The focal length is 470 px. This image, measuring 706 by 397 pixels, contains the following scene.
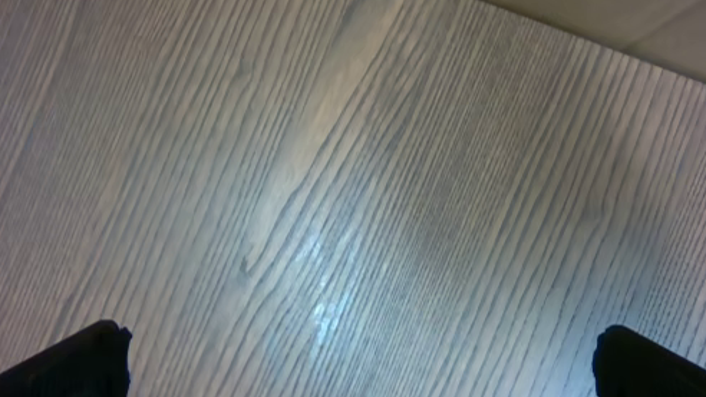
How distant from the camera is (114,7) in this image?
14.72 inches

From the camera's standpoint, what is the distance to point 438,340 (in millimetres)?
344

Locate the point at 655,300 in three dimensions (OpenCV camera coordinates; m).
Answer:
(0.216, 0.073, 0.325)

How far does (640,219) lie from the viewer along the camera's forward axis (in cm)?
32.6

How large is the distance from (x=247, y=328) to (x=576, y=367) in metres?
0.243

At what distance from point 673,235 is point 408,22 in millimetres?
249

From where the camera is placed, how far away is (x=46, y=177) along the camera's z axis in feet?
1.246

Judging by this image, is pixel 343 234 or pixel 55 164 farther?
pixel 55 164

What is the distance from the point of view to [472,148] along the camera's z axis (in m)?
0.341

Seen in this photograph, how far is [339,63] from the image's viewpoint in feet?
1.157

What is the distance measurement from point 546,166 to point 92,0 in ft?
1.248

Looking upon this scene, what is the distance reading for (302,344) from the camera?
1.166 ft

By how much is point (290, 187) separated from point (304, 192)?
12 mm

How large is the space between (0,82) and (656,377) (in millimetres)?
474

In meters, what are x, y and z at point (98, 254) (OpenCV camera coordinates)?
(-0.199, 0.044, 0.375)

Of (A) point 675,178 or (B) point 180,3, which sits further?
(B) point 180,3

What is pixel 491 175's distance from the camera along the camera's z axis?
339mm

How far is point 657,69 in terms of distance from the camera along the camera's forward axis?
0.324 metres

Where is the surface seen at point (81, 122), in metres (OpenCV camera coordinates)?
(-0.217, -0.061, 0.377)

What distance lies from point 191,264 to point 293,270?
80 mm

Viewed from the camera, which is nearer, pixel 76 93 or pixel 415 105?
pixel 415 105
